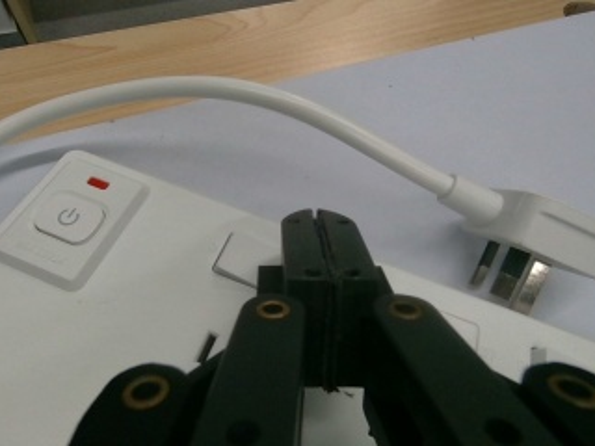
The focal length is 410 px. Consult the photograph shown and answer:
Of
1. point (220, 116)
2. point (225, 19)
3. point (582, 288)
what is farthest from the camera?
point (225, 19)

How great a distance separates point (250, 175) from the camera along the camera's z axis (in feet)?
0.537

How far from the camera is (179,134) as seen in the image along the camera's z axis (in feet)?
0.558

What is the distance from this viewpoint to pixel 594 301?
15.1cm

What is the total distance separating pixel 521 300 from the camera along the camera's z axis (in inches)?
5.54

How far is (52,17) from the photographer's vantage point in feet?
4.004

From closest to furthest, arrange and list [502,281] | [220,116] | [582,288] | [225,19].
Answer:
1. [502,281]
2. [582,288]
3. [220,116]
4. [225,19]

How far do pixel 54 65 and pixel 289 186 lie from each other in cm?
15.8

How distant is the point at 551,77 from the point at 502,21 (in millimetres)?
96

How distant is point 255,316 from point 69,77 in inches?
8.23

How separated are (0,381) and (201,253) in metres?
0.056

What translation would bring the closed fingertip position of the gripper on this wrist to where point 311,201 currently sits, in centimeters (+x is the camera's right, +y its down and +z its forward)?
(0.2, -1.6, 4.7)

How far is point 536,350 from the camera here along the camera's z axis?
0.111 m

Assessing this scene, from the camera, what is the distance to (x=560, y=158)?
190mm

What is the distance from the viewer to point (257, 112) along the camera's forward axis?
0.184m

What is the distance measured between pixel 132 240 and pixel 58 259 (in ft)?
0.065

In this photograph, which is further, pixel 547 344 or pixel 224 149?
pixel 224 149

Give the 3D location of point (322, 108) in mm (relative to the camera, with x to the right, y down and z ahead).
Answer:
(8, -36, 127)

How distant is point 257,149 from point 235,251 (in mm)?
70

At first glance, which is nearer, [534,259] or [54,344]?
[54,344]

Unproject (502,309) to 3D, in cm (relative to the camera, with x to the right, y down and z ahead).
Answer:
(5.8, 2.4, 11.7)

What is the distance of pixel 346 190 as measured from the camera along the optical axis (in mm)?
166

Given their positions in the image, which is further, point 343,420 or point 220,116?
point 220,116

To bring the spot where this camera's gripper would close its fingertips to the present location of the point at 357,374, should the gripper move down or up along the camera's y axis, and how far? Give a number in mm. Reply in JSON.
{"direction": "down", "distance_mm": 22}

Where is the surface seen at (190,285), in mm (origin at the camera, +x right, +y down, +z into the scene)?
(-29, 17, 108)

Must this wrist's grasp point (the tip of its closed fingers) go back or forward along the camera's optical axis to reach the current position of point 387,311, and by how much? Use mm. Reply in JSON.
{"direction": "back", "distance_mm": 43}

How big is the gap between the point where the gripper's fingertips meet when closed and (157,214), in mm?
46
